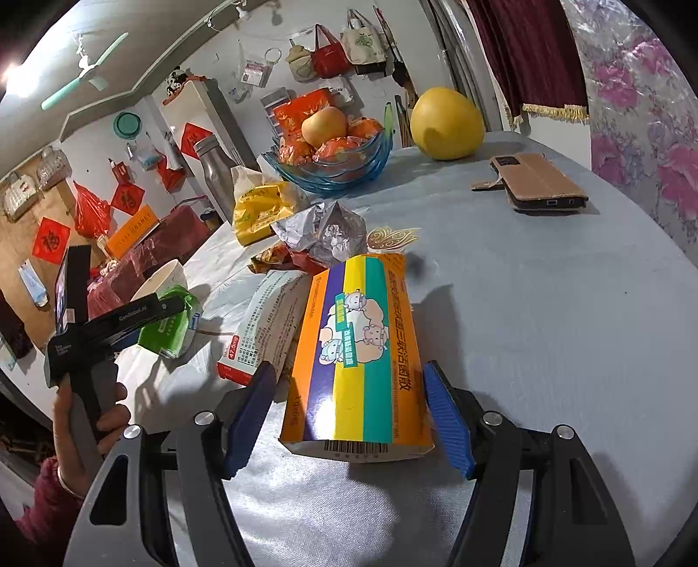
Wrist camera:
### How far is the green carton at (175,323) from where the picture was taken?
About 247 mm

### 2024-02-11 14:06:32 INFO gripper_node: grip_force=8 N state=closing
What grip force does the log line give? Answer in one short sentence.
The log gives a grip force of 8 N.

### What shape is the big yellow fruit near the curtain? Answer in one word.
Round

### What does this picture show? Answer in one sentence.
A gripper with two blue-padded jaws is at a colorful striped box on a silvery table, with fruit, packets and a phone case further back and a hand holding a device at the left.

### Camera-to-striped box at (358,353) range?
About 109 mm

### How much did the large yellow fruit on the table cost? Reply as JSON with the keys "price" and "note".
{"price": null, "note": "The photo doesn't show what the fruit cost."}

